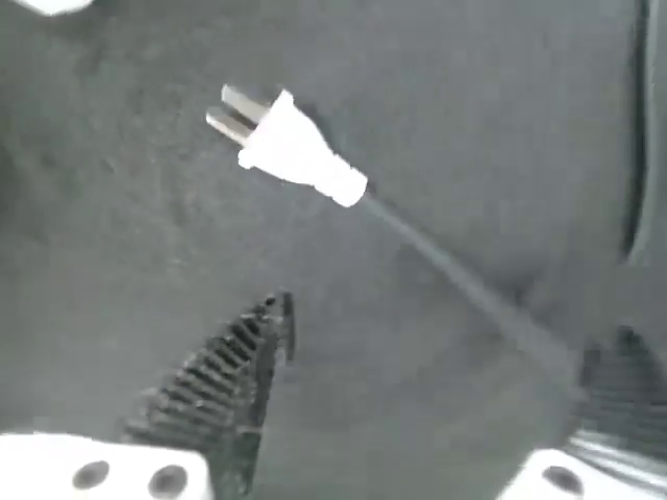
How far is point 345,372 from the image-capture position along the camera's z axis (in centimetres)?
20.2

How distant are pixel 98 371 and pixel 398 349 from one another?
13.0 cm

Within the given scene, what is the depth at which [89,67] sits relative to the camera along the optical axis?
14.6cm

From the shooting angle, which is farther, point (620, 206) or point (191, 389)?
point (620, 206)

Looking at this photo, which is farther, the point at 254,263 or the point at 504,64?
the point at 254,263

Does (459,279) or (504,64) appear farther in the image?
(459,279)

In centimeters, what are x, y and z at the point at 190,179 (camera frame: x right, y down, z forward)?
(-4.7, -2.2, 16.3)

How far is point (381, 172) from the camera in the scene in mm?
159

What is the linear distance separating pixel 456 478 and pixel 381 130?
0.581 ft

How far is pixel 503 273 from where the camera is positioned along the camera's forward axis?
176mm

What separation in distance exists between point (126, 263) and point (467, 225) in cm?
12.7

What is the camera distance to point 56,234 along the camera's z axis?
175mm

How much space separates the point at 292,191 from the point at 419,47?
61mm

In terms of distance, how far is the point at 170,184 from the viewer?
0.539 ft

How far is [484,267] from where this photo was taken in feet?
0.576

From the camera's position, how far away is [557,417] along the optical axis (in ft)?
0.689

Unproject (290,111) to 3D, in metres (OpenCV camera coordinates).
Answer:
(-0.012, -0.041, 0.149)

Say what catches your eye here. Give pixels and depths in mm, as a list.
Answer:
- white two-prong plug (287, 151): 154 mm
